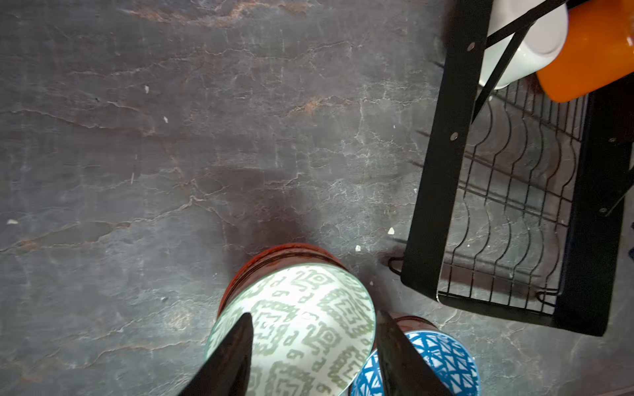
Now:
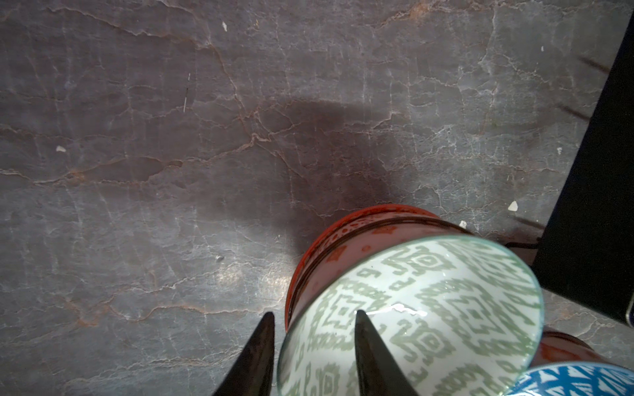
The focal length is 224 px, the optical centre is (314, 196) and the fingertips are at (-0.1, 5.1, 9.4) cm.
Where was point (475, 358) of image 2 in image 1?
[351, 341]
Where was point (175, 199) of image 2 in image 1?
[123, 254]
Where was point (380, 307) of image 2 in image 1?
[293, 317]
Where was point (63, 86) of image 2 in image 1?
[18, 170]
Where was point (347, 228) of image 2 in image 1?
[254, 265]
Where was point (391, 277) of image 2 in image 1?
[298, 294]
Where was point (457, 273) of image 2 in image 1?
[336, 284]
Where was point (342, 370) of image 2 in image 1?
[264, 370]
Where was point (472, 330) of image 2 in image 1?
[349, 322]
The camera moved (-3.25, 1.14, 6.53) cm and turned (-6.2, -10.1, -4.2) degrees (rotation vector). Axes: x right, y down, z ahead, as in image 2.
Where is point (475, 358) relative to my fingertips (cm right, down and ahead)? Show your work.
In image 1: (351, 341)
Lens distortion: small
With the camera's turn undone = (351, 341) rotated by (6.2, 10.1, 4.2) degrees = (380, 317)
Disparity in x = 380 - 475 = -95 px
Pixels from centre = 380 - 314 = 66 px
Depth = (focal length * move right - pixels from centre * move ahead) / disparity = (224 * (-3.25) - 66 * 6.53) / (-95) = (-728 - 430.98) / (-95) = -1158.98 / (-95) = 12.2 cm
Right of the camera ~ 8.8 cm
Down from the camera ~ 8.3 cm
Offset = (right, down, depth) - fingertips = (8.8, 8.3, 12.2) - (-0.1, 5.1, 9.4) = (8.9, 3.2, 2.8) cm
Between the fingers? no
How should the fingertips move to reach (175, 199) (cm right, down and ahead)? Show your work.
In image 1: (123, 254)
Lens distortion: small, but non-square pixels can throw off triangulation
Depth by eye ~ 16.4 cm
Right of the camera = (x - centre x) * depth / focal length = (175 - 314) * 16.4 / 224 = -10.2 cm
Down from the camera = (y - centre y) * depth / focal length = (199 - 196) * 16.4 / 224 = 0.2 cm
Offset = (right, down, depth) - fingertips = (-10.2, 0.2, 16.4) - (-0.1, 5.1, 9.4) = (-10.1, -4.9, 7.0) cm
Between the fingers? no
